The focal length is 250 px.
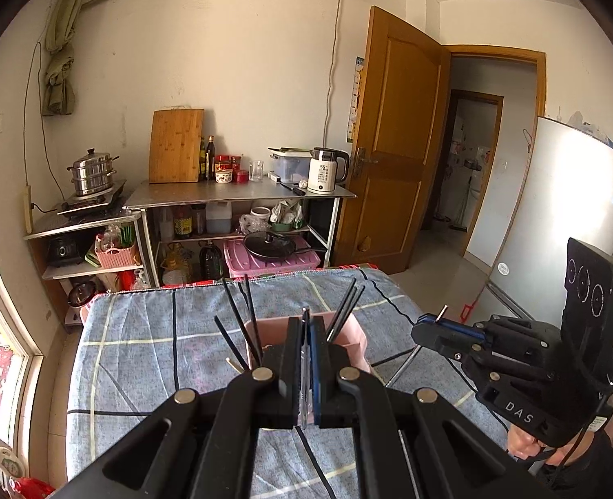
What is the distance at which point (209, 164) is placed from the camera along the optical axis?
1.335 m

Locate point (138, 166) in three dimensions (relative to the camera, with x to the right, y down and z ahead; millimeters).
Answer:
(-988, -503, 1188)

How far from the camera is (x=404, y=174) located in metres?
1.585

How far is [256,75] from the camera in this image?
4.036ft

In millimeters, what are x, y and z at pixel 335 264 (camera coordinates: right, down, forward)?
(197, 104, 1707)

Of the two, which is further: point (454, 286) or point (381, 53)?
point (454, 286)

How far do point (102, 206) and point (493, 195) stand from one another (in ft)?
10.715

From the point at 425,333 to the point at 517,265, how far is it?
0.989 meters

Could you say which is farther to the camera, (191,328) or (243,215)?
(243,215)

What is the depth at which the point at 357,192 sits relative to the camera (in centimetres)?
149.7

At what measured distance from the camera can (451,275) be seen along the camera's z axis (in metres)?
2.181

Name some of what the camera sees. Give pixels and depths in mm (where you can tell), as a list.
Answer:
- cutting board (176,146): 1197 mm
- wooden door (393,142): 1421 mm
- pink utensil holder (348,338): 329 mm
- fridge (552,207)
- thin metal chopstick (304,370)
- blue checked tablecloth (144,366): 330 mm

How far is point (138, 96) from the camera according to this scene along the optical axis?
99.3 cm

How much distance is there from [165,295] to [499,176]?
2991mm

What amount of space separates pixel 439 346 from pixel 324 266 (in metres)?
1.403

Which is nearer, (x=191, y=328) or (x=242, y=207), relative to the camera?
(x=191, y=328)

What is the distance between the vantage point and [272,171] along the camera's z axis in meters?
1.563

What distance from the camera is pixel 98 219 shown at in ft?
2.698
